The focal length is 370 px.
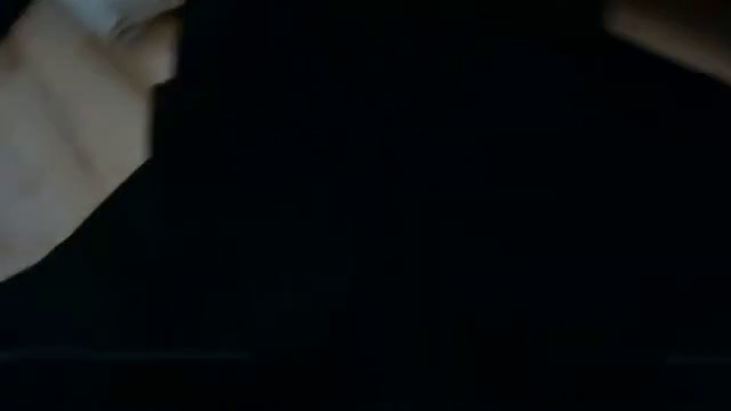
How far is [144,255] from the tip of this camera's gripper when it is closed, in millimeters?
226

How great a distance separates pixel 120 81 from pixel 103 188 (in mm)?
102

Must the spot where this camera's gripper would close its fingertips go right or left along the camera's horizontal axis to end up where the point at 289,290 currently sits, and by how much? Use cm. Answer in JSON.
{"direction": "left", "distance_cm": 5.9}

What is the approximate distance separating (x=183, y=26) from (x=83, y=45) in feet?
0.461

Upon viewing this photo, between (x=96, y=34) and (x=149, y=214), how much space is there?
0.745 feet

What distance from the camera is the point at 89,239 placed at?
0.271m

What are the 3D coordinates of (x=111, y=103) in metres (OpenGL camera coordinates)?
(-0.232, 0.094, -0.330)

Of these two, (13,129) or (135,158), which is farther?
(13,129)

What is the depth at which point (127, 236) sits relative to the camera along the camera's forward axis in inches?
10.49

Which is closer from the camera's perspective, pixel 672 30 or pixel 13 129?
pixel 672 30

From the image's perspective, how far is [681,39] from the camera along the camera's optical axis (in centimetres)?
18.3

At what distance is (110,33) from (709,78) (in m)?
0.428

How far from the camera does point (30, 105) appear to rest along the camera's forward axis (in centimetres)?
37.5

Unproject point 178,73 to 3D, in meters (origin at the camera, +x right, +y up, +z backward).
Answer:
(-0.155, 0.109, -0.300)

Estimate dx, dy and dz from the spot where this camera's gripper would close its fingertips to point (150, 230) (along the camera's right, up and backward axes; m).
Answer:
(-0.167, 0.002, -0.155)

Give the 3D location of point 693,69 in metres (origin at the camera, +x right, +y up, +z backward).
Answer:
(0.159, 0.068, -0.179)

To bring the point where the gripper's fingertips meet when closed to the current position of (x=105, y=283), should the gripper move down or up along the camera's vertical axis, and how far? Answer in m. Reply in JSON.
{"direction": "down", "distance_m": 0.035}

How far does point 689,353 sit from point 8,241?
1.636 ft

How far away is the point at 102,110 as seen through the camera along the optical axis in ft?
1.092

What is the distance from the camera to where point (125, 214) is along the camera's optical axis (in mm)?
273

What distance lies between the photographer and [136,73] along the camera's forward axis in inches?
12.86

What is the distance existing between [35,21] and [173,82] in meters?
0.260

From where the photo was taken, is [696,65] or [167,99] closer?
[696,65]

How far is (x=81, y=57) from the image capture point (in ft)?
1.192

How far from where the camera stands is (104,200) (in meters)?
0.287

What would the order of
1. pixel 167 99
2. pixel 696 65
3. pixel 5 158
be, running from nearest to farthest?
pixel 696 65 → pixel 167 99 → pixel 5 158

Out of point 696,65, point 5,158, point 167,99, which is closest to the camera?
point 696,65
